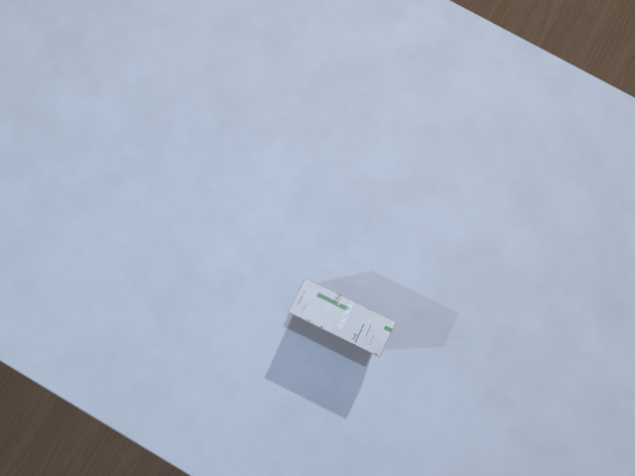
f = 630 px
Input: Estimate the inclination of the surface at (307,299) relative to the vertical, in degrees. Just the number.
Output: 90
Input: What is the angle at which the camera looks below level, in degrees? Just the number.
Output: 82
